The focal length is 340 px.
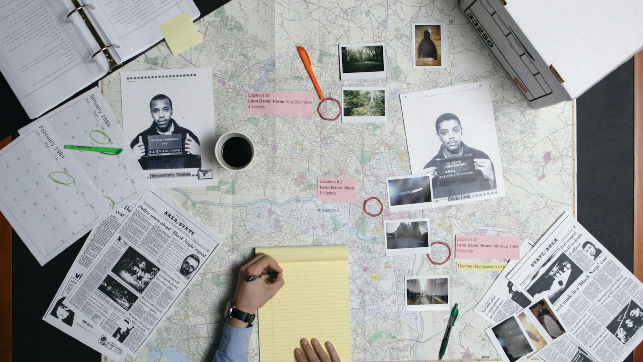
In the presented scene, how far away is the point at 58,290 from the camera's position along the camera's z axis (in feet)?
3.04

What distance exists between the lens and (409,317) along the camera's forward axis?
0.92 meters

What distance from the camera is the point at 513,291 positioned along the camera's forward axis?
0.93 m

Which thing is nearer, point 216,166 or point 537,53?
point 537,53

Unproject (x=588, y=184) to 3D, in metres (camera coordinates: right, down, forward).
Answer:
(0.76, 0.01, 0.97)

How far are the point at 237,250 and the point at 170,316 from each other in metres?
0.25

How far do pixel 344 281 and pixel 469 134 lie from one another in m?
0.52

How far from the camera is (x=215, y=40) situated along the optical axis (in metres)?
0.91

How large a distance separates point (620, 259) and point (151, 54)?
56.1 inches

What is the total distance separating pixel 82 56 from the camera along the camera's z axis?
914 mm

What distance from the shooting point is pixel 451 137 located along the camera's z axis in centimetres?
92

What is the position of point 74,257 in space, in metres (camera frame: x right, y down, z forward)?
(-0.68, 0.21, 0.93)

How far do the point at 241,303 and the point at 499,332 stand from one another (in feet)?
2.29

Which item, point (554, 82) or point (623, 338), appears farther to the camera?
point (623, 338)

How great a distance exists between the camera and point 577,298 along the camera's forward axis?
93cm

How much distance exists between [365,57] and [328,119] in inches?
7.8

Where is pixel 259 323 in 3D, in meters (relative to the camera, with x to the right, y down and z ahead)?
(-0.16, 0.38, 0.90)

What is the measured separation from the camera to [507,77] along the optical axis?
922mm

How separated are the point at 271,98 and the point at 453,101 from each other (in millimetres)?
494

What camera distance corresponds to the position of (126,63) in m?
0.92

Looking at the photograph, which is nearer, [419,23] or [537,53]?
[537,53]
